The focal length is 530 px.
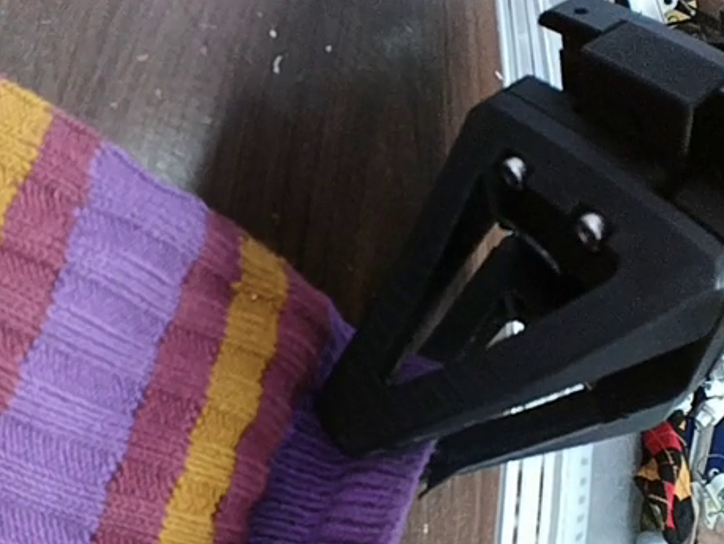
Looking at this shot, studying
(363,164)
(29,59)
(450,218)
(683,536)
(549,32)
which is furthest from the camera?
(683,536)

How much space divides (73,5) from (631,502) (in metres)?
0.498

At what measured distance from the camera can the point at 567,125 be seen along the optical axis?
0.100 metres

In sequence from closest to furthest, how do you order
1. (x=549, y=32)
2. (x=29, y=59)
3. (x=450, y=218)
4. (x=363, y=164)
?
(x=29, y=59)
(x=450, y=218)
(x=363, y=164)
(x=549, y=32)

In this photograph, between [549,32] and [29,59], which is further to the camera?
[549,32]

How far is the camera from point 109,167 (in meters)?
0.079

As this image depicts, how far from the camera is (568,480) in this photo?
24.6 cm

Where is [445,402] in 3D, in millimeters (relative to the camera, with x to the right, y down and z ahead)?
(15, 23, 92)

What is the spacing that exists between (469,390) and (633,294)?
33 mm

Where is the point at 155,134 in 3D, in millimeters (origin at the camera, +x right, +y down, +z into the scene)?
(-39, -26, 93)

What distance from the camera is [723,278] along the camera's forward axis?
0.073 metres

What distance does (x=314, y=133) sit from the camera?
0.130 metres

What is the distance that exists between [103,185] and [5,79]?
0.084 ft

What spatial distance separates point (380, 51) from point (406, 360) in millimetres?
103

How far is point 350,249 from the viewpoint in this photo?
0.136m

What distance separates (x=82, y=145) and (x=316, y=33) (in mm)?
81

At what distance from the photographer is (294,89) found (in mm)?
126

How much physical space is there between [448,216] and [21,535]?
0.310ft

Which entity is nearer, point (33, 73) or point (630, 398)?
point (33, 73)

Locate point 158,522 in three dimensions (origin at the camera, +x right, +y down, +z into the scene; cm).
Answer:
(-3.4, 4.1, 7.6)

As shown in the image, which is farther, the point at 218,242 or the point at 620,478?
the point at 620,478

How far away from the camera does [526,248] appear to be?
145 millimetres

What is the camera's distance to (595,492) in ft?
0.955
